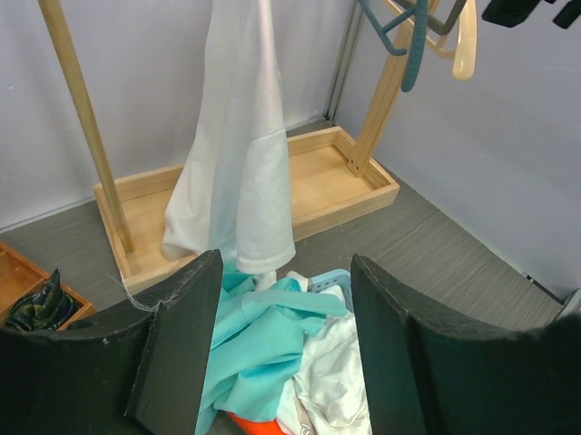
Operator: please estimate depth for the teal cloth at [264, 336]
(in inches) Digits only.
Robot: 14.5
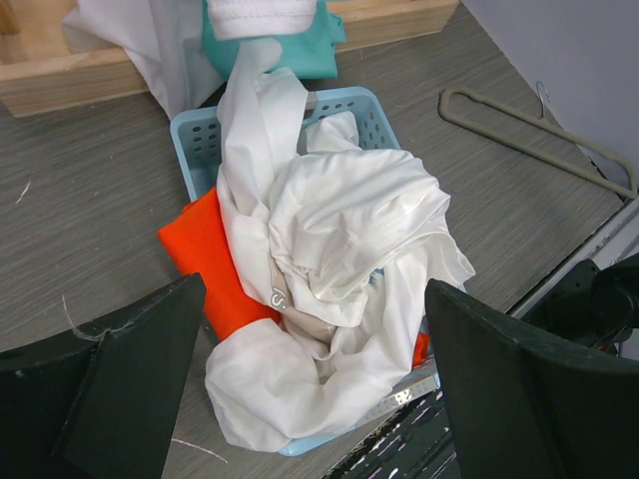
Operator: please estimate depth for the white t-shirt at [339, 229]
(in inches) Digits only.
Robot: 10.8
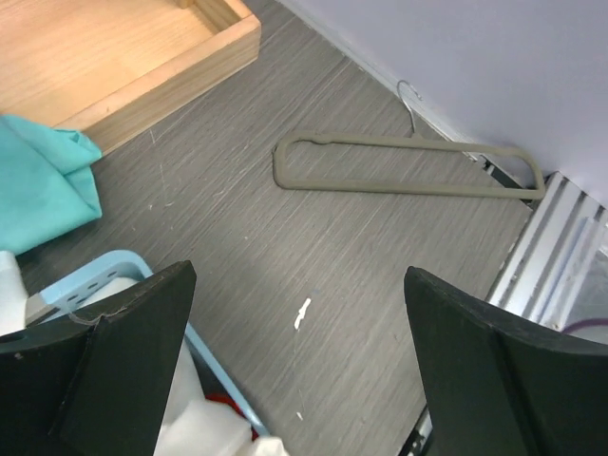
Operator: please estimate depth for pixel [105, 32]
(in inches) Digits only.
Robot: 15.4
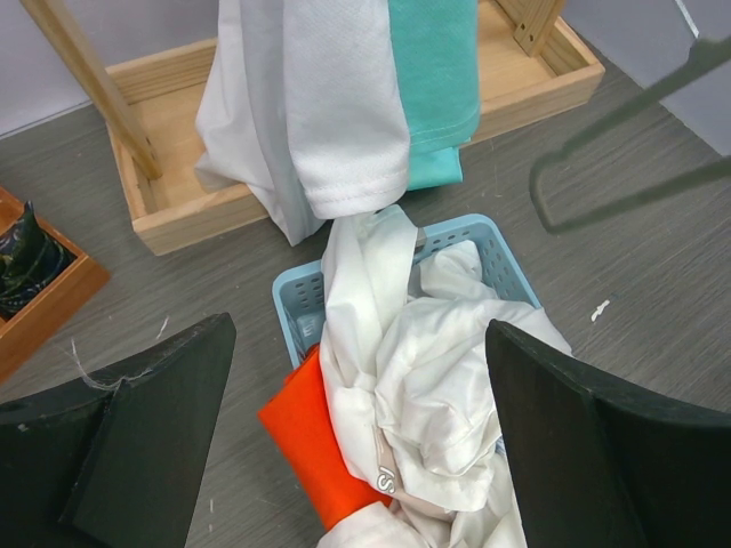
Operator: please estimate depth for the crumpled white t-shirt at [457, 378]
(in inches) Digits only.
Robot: 11.7
